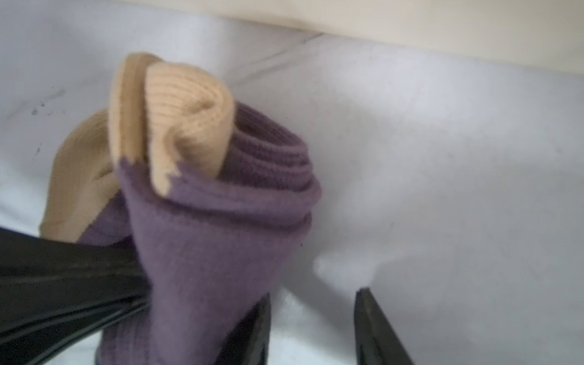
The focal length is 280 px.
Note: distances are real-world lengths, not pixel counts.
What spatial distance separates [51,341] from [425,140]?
130 mm

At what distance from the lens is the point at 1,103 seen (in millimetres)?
154

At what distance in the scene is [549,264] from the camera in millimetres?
83

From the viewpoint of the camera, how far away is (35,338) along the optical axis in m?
0.096

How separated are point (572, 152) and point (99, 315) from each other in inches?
5.95

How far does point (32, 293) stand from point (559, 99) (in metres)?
0.152

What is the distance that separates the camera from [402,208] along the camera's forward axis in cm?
9.5

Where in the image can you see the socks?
[201, 246]

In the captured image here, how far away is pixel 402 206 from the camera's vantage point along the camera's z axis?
3.75 inches

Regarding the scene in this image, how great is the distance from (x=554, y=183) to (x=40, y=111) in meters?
0.216

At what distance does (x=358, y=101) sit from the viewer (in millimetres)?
94

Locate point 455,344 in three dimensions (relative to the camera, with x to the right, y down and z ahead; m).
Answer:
(0.055, 0.050, 0.097)

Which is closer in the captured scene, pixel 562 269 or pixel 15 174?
pixel 562 269

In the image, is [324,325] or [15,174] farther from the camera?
[15,174]

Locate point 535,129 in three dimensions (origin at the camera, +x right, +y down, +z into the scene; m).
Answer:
(0.073, -0.015, 0.078)

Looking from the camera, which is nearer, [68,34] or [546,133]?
[546,133]

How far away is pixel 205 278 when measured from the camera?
0.235ft

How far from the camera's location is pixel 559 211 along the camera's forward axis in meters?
0.080
